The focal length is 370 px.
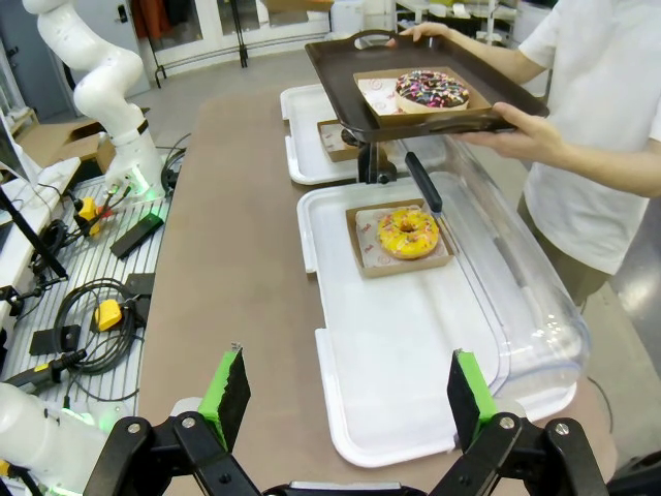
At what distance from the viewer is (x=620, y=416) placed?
110.8 cm

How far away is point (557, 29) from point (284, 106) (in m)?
0.66

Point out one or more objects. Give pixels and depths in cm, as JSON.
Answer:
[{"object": "yellow donut", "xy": [409, 233], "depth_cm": 55.4}]

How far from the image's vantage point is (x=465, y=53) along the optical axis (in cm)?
59.0

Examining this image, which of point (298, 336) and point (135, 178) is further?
point (135, 178)

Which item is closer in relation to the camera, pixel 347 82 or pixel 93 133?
pixel 347 82

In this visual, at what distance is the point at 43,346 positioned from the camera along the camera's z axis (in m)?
0.65

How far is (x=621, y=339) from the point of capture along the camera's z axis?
133.2 cm

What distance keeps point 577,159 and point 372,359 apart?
0.36 metres

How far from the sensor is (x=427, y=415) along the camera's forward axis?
398 millimetres

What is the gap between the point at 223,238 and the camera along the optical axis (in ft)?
2.06

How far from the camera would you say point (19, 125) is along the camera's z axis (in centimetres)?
194.5

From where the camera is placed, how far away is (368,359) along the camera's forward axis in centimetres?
45.6

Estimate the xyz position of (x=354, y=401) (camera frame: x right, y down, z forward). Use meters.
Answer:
(0.027, 0.170, 0.418)

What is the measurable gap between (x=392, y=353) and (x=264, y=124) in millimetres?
671

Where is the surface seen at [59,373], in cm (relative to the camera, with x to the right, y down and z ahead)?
(-54.1, 23.3, 58.2)

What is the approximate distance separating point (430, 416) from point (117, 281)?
2.252 ft

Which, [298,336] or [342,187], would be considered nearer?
[298,336]
